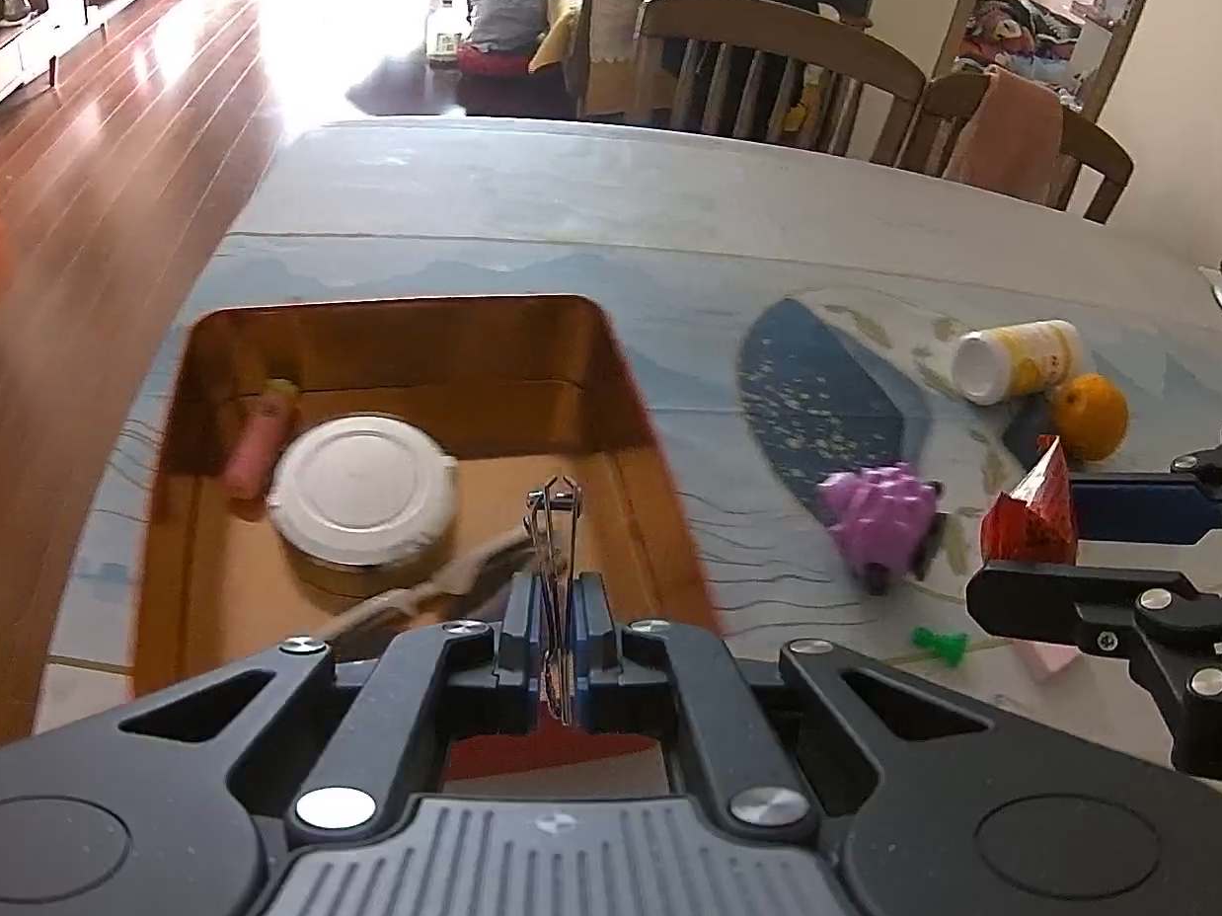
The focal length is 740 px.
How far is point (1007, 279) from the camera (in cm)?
52.1
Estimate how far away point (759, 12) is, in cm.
92.1
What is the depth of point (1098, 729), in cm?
25.8
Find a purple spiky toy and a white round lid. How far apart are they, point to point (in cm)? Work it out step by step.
Purple spiky toy: at (882, 515), depth: about 28.5 cm
White round lid: at (366, 489), depth: about 27.4 cm
Offset across the image: about 20.9 cm
Depth offset = 28.5 - 27.4 = 1.1 cm
Total distance = sqrt(offset across the image^2 + depth offset^2) = sqrt(20.9^2 + 1.1^2) = 20.9 cm
